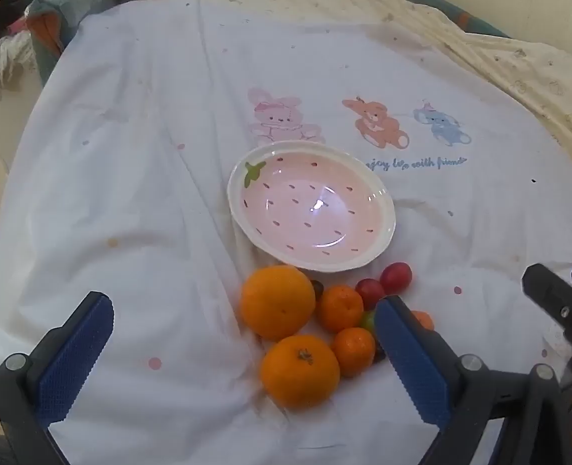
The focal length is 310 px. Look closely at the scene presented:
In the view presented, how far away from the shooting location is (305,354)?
21.4cm

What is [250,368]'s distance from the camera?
23.5 cm

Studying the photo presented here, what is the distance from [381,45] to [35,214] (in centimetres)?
90.4

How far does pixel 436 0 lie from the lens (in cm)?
104.0

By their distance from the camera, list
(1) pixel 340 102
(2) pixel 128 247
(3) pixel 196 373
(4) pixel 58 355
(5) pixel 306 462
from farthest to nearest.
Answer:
(1) pixel 340 102, (2) pixel 128 247, (3) pixel 196 373, (5) pixel 306 462, (4) pixel 58 355

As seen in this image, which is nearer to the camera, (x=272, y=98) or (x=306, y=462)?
(x=306, y=462)

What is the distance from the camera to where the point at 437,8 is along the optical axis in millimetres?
1038

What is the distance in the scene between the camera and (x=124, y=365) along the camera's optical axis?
0.657 ft

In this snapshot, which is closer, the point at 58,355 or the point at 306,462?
the point at 58,355

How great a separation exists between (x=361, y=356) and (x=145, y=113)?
0.41 m

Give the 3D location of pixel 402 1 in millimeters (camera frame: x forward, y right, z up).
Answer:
(1046, 584, 1023)

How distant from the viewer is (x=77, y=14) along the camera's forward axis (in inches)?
13.05

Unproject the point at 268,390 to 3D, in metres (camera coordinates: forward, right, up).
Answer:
(0.212, -0.010, -0.120)

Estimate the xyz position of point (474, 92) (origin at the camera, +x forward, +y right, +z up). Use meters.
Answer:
(0.666, 0.532, 0.360)

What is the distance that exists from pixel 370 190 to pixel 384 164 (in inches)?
2.94

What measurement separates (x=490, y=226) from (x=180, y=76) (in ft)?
1.83

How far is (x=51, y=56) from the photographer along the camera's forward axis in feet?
1.06

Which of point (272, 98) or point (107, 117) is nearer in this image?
point (107, 117)

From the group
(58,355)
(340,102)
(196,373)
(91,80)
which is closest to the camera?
(58,355)

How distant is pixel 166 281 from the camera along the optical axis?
259mm

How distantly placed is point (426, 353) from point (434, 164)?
45.3 centimetres

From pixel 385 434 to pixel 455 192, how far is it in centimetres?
35.7

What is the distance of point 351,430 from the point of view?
20.7cm
